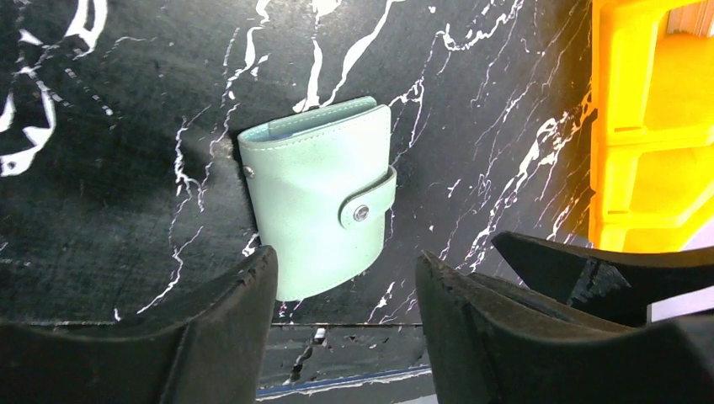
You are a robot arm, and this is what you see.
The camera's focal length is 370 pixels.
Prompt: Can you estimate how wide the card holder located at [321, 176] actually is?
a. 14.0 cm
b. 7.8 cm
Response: b

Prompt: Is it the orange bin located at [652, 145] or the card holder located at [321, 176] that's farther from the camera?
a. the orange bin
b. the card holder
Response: a

